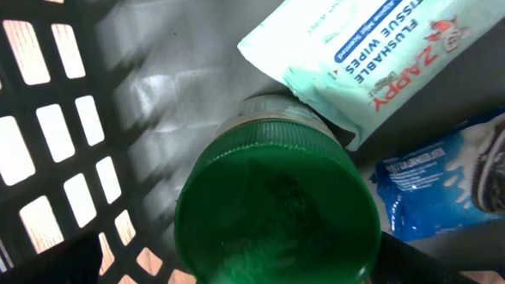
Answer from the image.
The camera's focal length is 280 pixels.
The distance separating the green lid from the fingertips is 18 mm.
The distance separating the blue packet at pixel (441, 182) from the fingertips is 112 mm.
